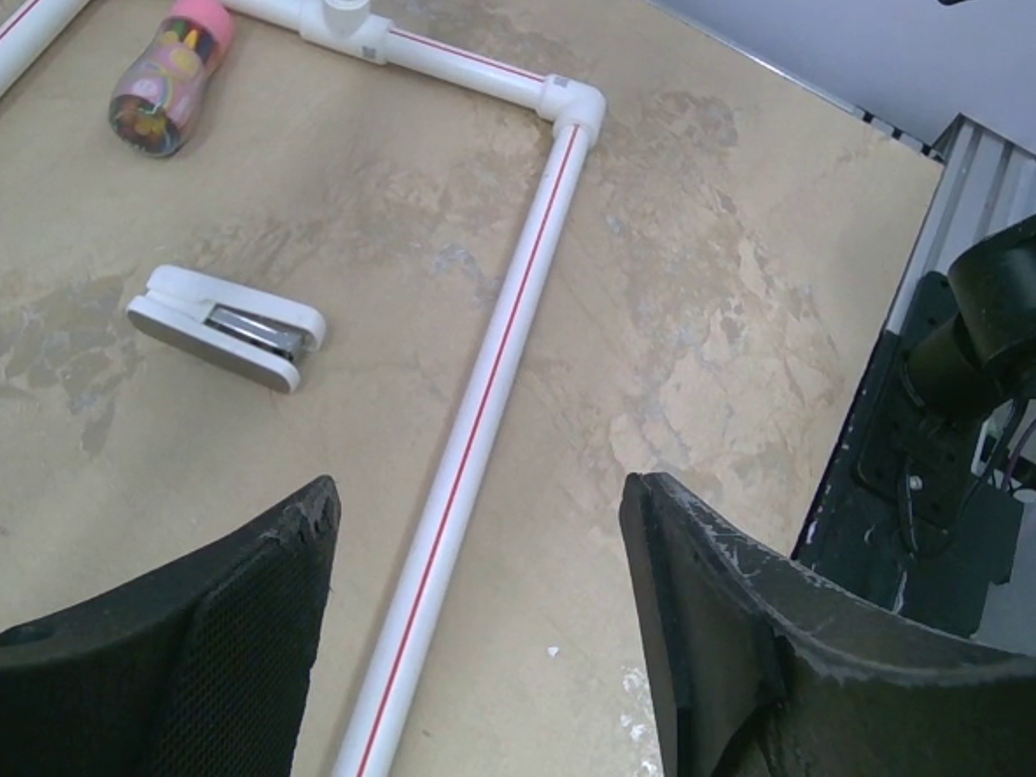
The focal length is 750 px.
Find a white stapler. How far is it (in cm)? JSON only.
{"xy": [238, 326], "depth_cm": 42.3}
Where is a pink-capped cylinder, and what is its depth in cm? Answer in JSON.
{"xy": [161, 86], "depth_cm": 47.0}
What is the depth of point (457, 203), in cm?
52.5
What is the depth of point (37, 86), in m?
0.506
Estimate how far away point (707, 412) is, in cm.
48.3
